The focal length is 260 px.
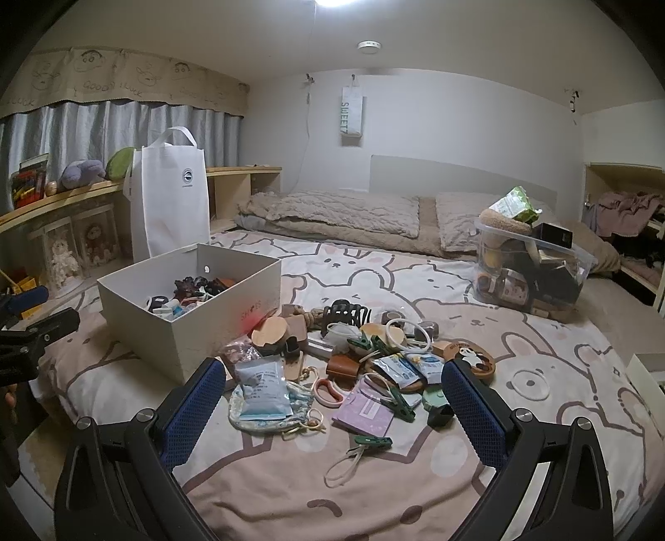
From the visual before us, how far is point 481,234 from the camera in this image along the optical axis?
0.611 meters

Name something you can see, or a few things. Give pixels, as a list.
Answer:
- clear bin [532,271]

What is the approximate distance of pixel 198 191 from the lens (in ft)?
2.163

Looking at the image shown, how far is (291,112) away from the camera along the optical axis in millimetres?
1305

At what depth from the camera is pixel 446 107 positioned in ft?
3.466

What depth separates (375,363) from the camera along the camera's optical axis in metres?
0.352

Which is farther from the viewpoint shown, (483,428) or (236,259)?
(236,259)

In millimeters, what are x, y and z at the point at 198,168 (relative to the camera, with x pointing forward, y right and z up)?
(637, -412, 356)

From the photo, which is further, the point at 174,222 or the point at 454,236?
the point at 454,236

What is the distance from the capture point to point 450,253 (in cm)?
96.1

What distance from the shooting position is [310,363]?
1.300 feet

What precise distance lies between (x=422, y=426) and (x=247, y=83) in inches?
76.37

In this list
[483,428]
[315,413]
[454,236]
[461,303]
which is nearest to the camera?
[483,428]

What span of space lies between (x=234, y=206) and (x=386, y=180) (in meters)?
0.842

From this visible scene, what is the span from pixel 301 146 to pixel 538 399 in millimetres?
1593

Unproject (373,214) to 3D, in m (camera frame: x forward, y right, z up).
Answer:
(1.072, 0.165, 0.311)

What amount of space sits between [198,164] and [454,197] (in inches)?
43.83

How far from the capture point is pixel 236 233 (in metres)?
1.027
